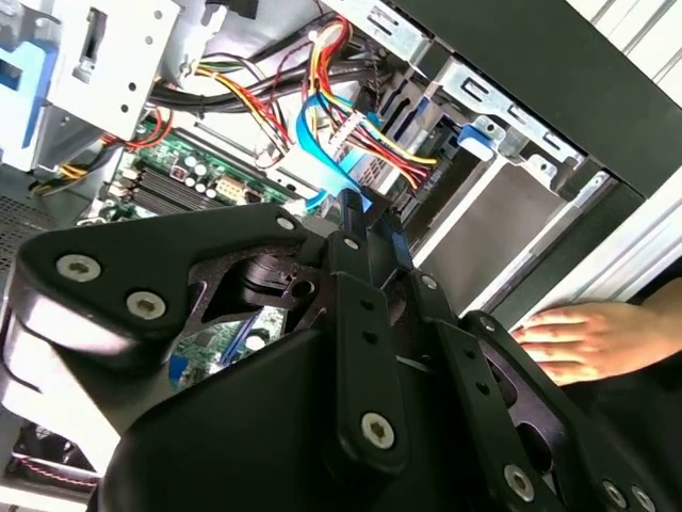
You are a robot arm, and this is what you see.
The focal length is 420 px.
Q1. Checking: how far is the point at column 369, row 144 from my camera right now?
A) 28.7 centimeters
B) 19.8 centimeters
A1. B)

Q2. Compute the depth of the point at column 422, row 94 in camera coordinates.
A) 24.1 centimeters
B) 42.5 centimeters
A2. A)

Q3. Distance from camera: which is greater, the point at column 308, row 472 or the point at column 139, row 70?
A) the point at column 308, row 472
B) the point at column 139, row 70
A3. B)

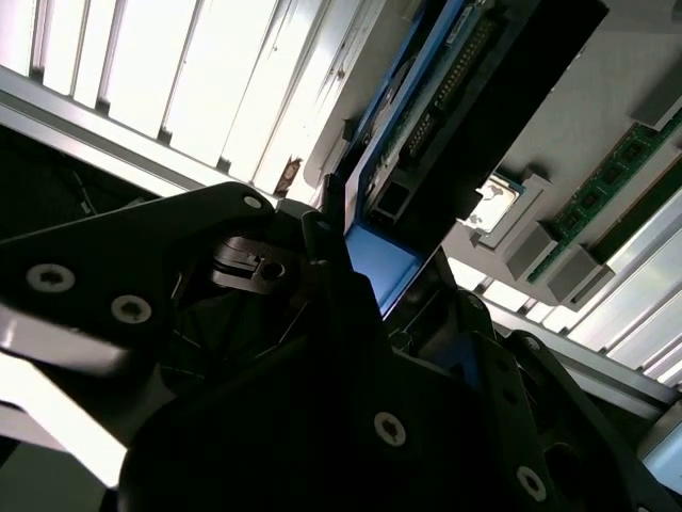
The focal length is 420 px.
Q4. Checking: how far is the point at column 602, row 300 from my camera right now?
A) 30.8 centimeters
B) 16.4 centimeters
A4. A)

Q5. Compute the depth of the point at column 468, row 329 in camera coordinates.
A) 11.1 centimeters
B) 5.3 centimeters
A5. A)

Q6. Distance from camera: which is greater, the point at column 453, row 202 or the point at column 569, row 360?
A) the point at column 453, row 202
B) the point at column 569, row 360
A6. B)

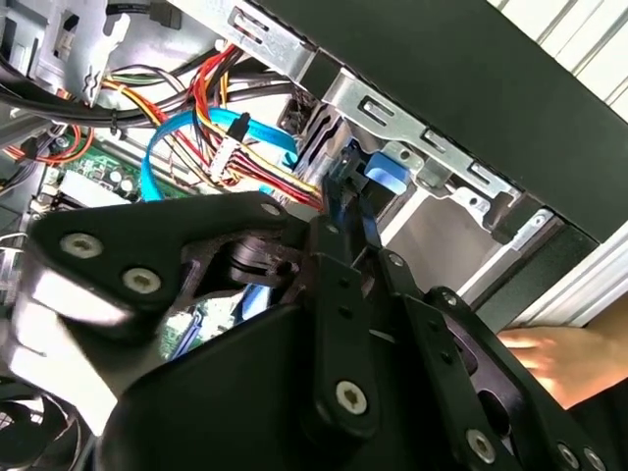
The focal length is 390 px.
Q7. Checking: how far is the point at column 129, row 183 from my camera right now?
A) 52.0 centimeters
B) 29.6 centimeters
C) 16.8 centimeters
A7. B)

Q8. Compute the depth of the point at column 265, row 60 in camera coordinates.
A) 5.7 centimeters
B) 25.4 centimeters
C) 12.0 centimeters
A8. C)

Q9. Distance from camera: which is greater, the point at column 553, row 221 or the point at column 53, row 111?
A) the point at column 53, row 111
B) the point at column 553, row 221
A9. A)

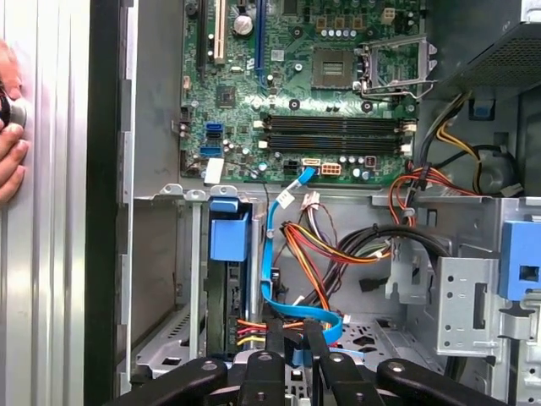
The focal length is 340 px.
Q10. Checking: how far is the point at column 364, row 160 from my camera right now?
A) 24.4 centimeters
B) 48.8 centimeters
C) 17.2 centimeters
D) 34.5 centimeters
A10. D)

Q11. Compute the depth of the point at column 392, row 363 in camera coordinates.
A) 7.6 centimeters
B) 10.7 centimeters
C) 5.4 centimeters
D) 3.8 centimeters
A11. B)

Q12. Distance from camera: which is greater, the point at column 104, row 346 or the point at column 156, row 145?
A) the point at column 156, row 145
B) the point at column 104, row 346
A12. A)

